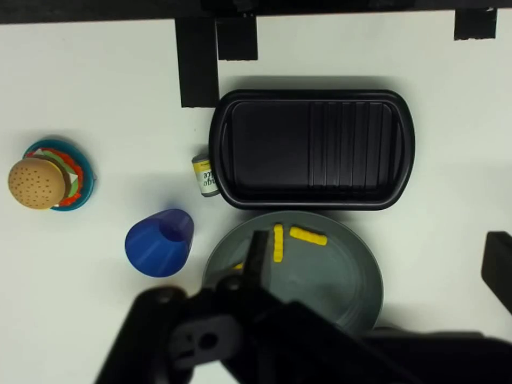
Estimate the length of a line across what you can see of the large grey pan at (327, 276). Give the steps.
Real span ≈ 22.9 cm
Edges: (225, 236), (383, 290)
Apparent span = √((383 - 225)² + (290 - 236)²) = 167 px
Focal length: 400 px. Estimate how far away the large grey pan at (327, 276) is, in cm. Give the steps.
Distance from the camera = focal length · real span / apparent span = 400 · 22.9 / 167 = 54.9 cm
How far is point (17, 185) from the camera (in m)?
0.48
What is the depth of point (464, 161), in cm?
53.2
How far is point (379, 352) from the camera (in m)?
0.08
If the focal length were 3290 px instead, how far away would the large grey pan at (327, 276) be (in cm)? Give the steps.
Distance from the camera = focal length · real span / apparent span = 3290 · 22.9 / 167 = 451.1 cm
